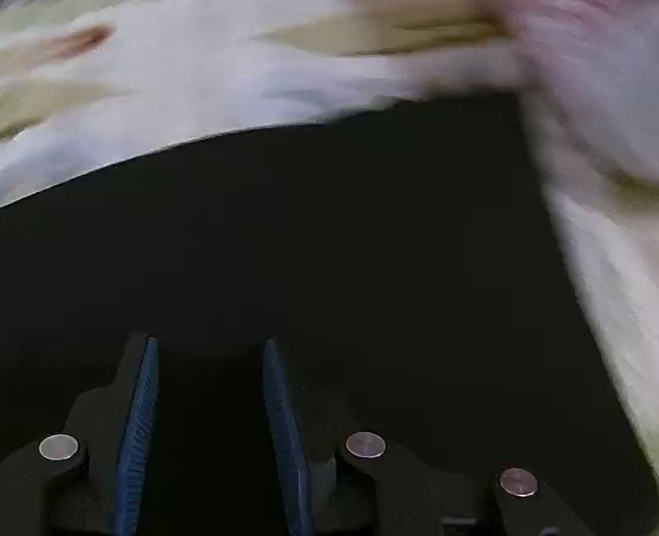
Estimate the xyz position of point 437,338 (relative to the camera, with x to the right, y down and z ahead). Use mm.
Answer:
(32, 20, 144)

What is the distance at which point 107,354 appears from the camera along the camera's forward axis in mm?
141

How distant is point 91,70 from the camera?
0.906ft

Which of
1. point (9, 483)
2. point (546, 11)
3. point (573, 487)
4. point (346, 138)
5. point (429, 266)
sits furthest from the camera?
point (546, 11)

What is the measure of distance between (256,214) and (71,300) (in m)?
0.067

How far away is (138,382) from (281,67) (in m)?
0.185

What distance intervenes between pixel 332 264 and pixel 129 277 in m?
0.064

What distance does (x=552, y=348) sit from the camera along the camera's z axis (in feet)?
0.473

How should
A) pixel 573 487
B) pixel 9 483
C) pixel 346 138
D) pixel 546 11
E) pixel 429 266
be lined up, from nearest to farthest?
pixel 9 483 → pixel 573 487 → pixel 429 266 → pixel 346 138 → pixel 546 11

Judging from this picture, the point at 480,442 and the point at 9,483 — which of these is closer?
the point at 9,483

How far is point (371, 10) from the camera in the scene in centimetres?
28.6

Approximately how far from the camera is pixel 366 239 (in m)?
0.159

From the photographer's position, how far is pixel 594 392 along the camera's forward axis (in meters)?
0.138

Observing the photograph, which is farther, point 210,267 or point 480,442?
point 210,267

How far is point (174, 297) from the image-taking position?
15.0 cm

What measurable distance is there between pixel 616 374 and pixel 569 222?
65mm

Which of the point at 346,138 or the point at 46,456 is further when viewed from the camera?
the point at 346,138

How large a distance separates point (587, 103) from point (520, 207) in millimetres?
83

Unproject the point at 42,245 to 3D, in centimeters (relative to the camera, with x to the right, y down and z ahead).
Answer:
(-10.1, -0.7, 16.1)

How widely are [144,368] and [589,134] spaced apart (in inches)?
8.01

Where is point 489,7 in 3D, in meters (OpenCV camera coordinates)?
(0.109, -0.157, 0.281)

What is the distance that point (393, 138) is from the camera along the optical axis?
176 mm

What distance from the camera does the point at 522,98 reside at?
0.233 m
